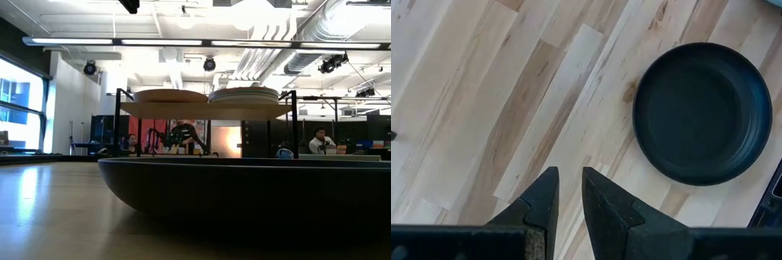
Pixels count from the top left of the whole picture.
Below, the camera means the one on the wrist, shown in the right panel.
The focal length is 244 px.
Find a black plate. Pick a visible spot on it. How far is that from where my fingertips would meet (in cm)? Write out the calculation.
Where the fingertips would meet: at (573, 178), depth ≈ 11.0 cm
Black plate: at (701, 111), depth ≈ 35.3 cm
Forward = object depth - fingertip depth = 35.3 - 11.0 = 24.3 cm
Right of the fingertips ≈ 21.1 cm
Down from the fingertips ≈ -5.5 cm
Distance = sqrt(forward^2 + right^2 + down^2) = sqrt(24.3^2 + 21.1^2 + (-5.5)^2) = 32.6 cm
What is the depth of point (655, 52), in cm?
35.6
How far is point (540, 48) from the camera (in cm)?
34.8
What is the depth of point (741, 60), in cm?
33.4
